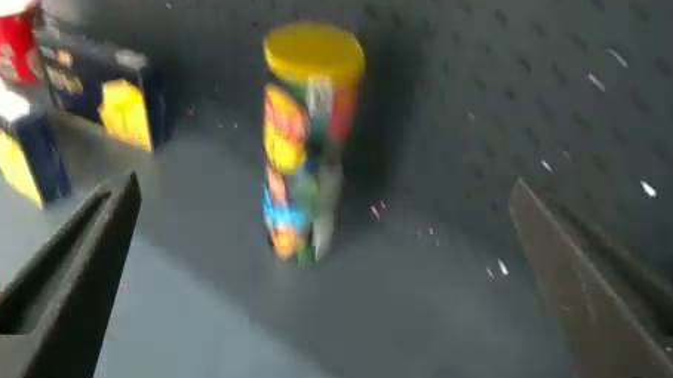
> Could you work out the distance between pixel x=417, y=362 and pixel x=317, y=144 (inches)? Format: JSON
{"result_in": 7.7}
> Compare the depth of pixel x=544, y=39 and pixel x=181, y=151; which is closer to the camera? Format: JSON
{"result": "pixel x=544, y=39"}
> Depth check: which is nearer the camera, pixel x=34, y=73 or pixel x=168, y=335? Format: JSON
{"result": "pixel x=168, y=335"}
> For this image, determine the depth of pixel x=317, y=144. Measure in inches. Format: JSON
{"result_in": 14.7}
> Please report the distance between the lens and pixel x=439, y=39. Measure in inches. Format: JSON
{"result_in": 14.6}
